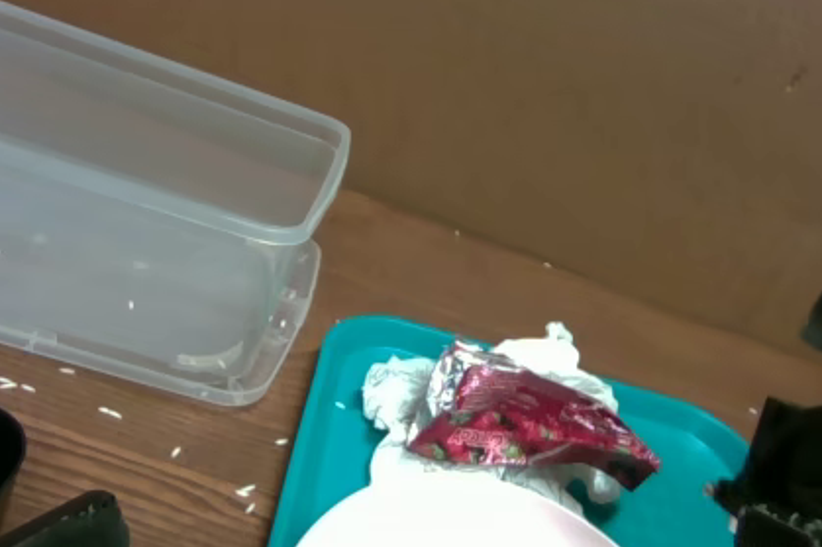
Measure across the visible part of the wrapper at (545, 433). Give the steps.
Physical size ≈ 12.5 cm
Opposite edges: (428, 394), (655, 470)
Apparent size = sqrt((655 - 428)^2 + (470 - 394)^2) = 239 px
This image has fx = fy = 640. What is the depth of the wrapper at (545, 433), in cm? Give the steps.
Distance from the camera = focal length * physical size / apparent size = 640 * 12.5 / 239 = 33.5 cm
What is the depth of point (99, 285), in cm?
31.6
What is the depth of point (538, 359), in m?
0.36
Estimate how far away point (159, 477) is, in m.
0.28
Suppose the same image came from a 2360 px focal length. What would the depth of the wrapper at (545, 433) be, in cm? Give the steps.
Distance from the camera = focal length * physical size / apparent size = 2360 * 12.5 / 239 = 123.4 cm
